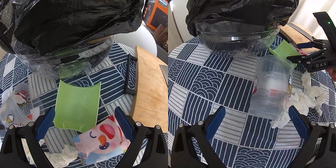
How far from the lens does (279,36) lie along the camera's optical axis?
0.844 ft

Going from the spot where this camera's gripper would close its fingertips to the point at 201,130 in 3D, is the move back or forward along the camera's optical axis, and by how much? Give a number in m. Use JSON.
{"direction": "back", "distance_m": 0.076}

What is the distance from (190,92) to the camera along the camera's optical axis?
14.5 centimetres

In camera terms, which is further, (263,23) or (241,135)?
(241,135)

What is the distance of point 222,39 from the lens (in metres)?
0.117

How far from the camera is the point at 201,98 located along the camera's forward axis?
0.144 meters

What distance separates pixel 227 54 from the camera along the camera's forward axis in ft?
0.545

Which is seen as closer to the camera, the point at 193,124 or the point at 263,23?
the point at 263,23

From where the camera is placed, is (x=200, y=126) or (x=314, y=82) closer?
(x=200, y=126)

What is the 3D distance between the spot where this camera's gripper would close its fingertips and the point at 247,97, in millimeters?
31

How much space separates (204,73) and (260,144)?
0.645 feet

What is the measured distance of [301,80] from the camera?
0.625 feet

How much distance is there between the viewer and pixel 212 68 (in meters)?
0.173

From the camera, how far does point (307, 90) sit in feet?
0.566

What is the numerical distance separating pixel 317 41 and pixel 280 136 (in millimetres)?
259

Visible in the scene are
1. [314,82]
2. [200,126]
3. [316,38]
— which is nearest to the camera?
[200,126]

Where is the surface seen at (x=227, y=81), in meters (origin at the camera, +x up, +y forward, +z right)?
(0.005, 0.163, -0.053)

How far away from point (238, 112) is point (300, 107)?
12.9 centimetres

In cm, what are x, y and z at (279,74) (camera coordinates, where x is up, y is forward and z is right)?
(1.5, 11.9, 4.3)

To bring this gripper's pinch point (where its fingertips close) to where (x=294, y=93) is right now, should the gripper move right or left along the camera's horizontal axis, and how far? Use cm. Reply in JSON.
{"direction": "right", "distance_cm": 8.4}

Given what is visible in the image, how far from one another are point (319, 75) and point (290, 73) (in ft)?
0.676

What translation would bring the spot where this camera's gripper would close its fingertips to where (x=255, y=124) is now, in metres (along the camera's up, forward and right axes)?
(-0.042, 0.007, -0.002)

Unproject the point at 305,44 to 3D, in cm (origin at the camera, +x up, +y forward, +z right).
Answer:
(11.8, 17.5, 15.6)

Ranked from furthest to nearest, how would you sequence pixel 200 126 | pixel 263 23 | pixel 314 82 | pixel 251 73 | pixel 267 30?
pixel 314 82 > pixel 251 73 > pixel 267 30 > pixel 263 23 > pixel 200 126

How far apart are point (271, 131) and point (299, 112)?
0.072 meters

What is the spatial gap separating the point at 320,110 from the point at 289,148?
0.136 meters

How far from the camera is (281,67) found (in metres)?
0.121
